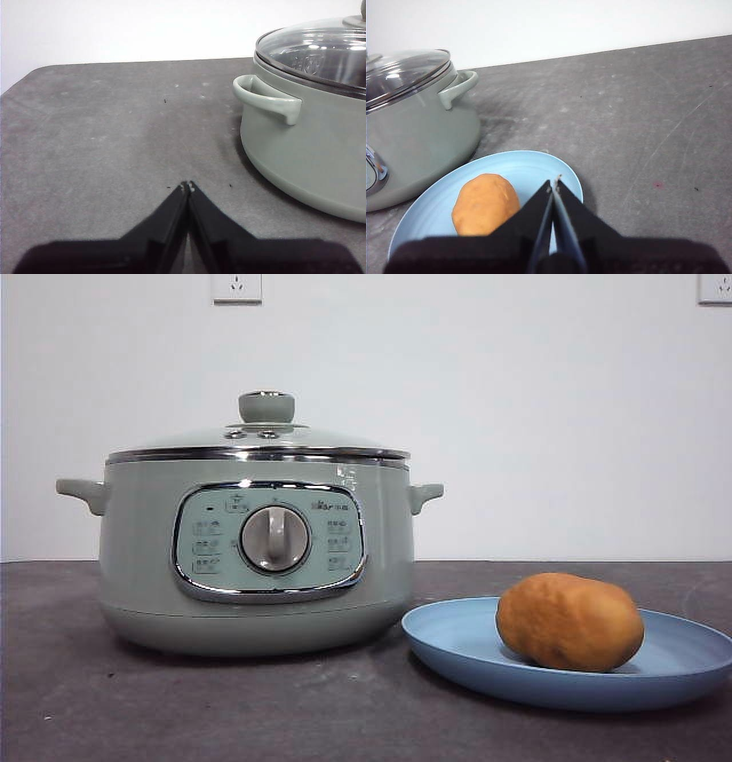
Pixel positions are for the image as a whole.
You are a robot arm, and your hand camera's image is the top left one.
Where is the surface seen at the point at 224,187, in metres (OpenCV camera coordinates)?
(0.043, 0.059, 0.304)

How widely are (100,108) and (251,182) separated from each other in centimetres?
31.5

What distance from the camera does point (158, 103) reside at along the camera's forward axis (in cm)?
50.2

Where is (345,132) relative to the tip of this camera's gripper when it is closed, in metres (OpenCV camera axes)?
(0.123, -0.031, 0.070)

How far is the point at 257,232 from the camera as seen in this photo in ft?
0.82

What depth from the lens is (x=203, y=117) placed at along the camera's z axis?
1.483 ft

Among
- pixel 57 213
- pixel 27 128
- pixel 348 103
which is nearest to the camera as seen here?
pixel 348 103

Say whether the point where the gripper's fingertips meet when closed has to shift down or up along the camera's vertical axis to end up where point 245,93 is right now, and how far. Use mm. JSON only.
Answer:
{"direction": "up", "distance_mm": 66}

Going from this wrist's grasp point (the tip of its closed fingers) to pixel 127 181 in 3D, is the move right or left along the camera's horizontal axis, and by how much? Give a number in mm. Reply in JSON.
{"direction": "left", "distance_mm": 73}

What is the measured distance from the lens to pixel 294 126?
0.751ft

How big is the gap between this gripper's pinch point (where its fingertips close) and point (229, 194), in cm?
17.2

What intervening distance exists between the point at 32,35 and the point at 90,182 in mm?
564

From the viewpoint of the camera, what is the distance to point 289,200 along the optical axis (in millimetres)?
285

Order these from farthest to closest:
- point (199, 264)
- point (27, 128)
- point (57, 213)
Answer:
point (27, 128) → point (57, 213) → point (199, 264)

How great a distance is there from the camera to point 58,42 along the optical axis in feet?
2.29

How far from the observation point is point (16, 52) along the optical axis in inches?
27.20

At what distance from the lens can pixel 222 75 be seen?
0.63 m

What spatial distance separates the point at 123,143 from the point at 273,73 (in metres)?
0.24

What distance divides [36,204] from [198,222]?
262 mm

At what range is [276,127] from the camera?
0.25 metres

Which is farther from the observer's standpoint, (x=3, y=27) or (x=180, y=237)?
(x=3, y=27)

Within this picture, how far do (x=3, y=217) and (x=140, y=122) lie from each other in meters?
0.23

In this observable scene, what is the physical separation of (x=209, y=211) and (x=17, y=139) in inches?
15.97

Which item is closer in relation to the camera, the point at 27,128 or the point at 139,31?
the point at 27,128

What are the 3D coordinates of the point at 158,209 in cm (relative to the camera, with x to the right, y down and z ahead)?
(-1.1, 2.8, 9.9)

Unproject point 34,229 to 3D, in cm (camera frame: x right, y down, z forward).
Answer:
(-15.2, 9.2, 25.9)

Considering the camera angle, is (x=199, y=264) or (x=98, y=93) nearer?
(x=199, y=264)
